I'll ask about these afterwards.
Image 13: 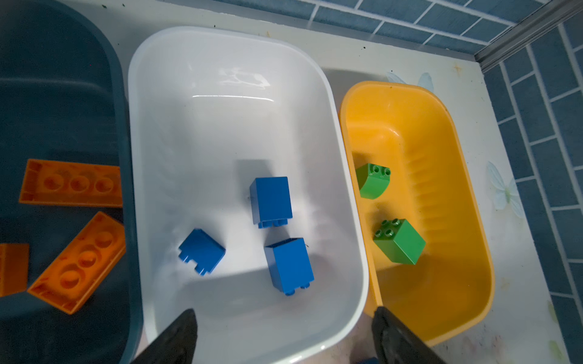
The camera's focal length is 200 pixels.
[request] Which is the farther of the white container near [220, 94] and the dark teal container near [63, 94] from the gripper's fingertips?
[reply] The dark teal container
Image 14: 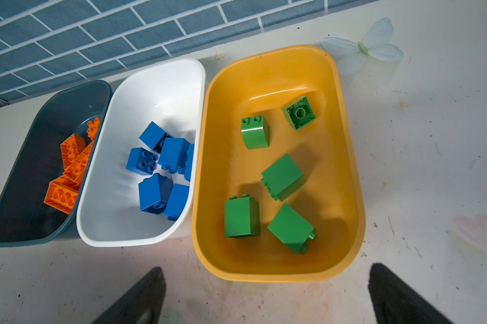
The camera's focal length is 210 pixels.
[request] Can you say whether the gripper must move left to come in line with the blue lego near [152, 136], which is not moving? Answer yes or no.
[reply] Yes
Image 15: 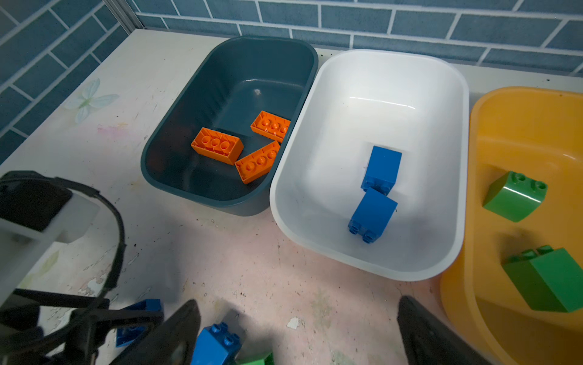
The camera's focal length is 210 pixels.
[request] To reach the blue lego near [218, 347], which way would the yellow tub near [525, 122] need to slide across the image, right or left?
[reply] Left
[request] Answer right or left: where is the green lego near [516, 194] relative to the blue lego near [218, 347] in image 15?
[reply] Right
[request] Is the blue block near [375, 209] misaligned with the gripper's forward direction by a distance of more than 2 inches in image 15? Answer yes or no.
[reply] Yes
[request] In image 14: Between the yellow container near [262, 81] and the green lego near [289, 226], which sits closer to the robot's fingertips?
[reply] The green lego
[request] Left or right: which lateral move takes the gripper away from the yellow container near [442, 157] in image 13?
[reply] Left
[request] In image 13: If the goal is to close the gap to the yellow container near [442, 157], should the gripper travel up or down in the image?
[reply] Up
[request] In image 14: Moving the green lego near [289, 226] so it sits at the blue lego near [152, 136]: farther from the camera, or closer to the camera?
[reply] Farther
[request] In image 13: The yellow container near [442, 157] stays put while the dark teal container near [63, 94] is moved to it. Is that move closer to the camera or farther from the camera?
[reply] Farther
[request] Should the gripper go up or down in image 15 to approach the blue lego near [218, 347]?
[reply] Down
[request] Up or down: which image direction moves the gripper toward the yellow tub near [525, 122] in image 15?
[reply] Up
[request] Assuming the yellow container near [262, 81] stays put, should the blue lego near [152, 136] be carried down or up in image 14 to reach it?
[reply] Up
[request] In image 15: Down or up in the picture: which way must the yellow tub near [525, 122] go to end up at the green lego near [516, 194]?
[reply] Down
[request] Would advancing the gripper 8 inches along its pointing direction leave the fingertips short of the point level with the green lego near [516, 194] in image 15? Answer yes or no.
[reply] No
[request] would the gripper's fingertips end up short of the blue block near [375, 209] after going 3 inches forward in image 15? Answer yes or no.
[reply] Yes
